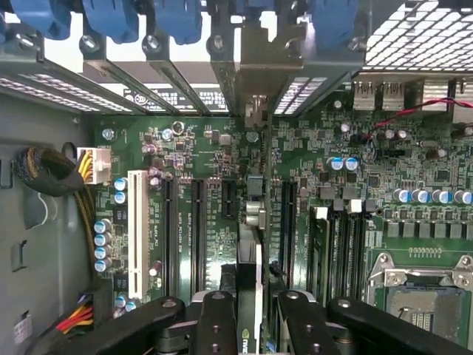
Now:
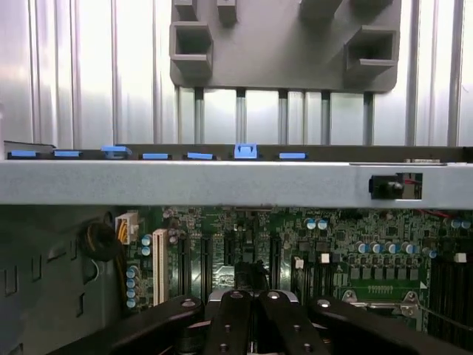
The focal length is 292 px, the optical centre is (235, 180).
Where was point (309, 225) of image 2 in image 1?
[334, 164]
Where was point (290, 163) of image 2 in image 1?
moved
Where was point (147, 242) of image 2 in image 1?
[121, 187]
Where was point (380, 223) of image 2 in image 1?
[426, 165]
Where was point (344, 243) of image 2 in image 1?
[379, 191]
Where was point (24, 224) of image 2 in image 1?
out of view
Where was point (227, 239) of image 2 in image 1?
[225, 183]
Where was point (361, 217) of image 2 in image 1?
[401, 156]
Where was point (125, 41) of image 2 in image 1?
out of view
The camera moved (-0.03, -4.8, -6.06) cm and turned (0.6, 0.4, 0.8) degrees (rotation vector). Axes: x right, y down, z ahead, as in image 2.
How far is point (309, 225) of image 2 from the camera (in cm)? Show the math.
Match in image 1: (334, 164)
Lens distortion: small
Without the rotation = (334, 164) rotated by (-0.6, -0.4, -0.8) degrees = (331, 166)
Parallax in y = 166 - 225 = -59 px
Pixels from centre = 166 - 180 = -14 px
Depth = (focal length × move down - pixels from centre × move ahead) / parallax = (292 × (-4.8) - (-14) × (-6.06)) / (-59) = (-1401.6 - 84.84) / (-59) = -1486.44 / (-59) = 25.2 cm
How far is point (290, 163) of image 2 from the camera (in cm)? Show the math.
Match in image 1: it moved, so can't triangulate
Depth by eye ≈ 10.8 cm
